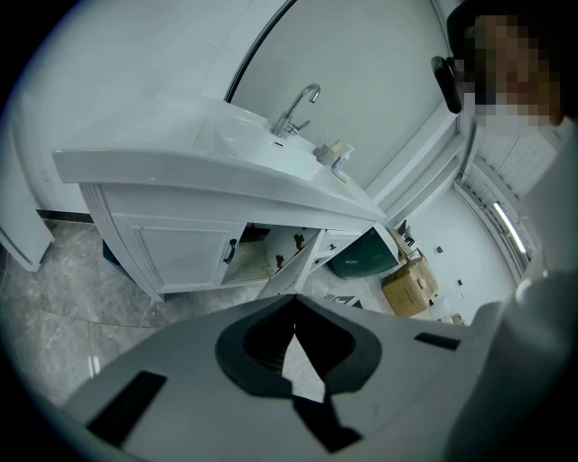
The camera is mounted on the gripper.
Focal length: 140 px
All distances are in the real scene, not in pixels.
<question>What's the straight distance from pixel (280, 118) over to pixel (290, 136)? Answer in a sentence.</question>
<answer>My estimate is 12 centimeters.</answer>
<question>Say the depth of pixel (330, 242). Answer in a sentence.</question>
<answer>Pixel (330, 242) sits about 59 centimeters away.</answer>
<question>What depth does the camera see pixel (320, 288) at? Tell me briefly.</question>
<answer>Depth: 115 centimeters.</answer>
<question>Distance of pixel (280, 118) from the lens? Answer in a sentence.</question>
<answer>I'd say 49 centimeters.</answer>
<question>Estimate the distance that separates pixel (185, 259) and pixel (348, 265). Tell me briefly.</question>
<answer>About 125 centimeters, straight-line.</answer>
